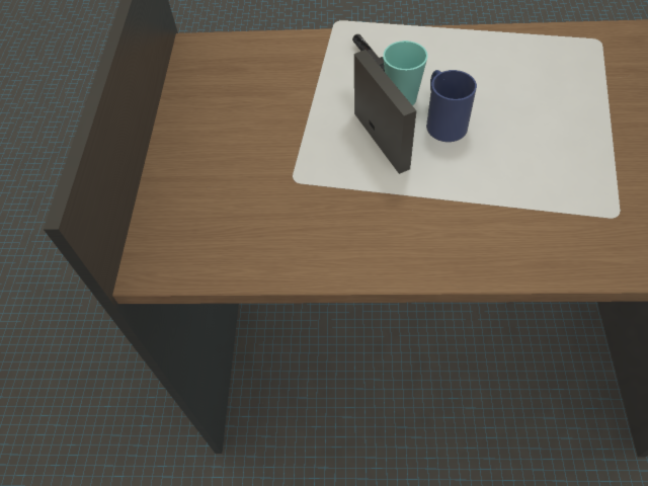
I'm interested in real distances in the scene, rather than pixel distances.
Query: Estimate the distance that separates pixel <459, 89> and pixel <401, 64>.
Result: roughly 12.3 cm
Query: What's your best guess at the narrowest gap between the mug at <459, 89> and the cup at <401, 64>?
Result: roughly 1.5 cm
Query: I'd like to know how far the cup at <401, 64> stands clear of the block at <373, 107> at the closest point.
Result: roughly 3.6 cm
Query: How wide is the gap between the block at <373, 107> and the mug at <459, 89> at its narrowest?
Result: roughly 7.2 cm
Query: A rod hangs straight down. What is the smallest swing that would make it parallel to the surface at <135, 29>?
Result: roughly 0 deg
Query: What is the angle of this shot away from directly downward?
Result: roughly 34 deg
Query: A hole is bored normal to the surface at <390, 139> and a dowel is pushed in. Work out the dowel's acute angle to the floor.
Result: roughly 0 deg
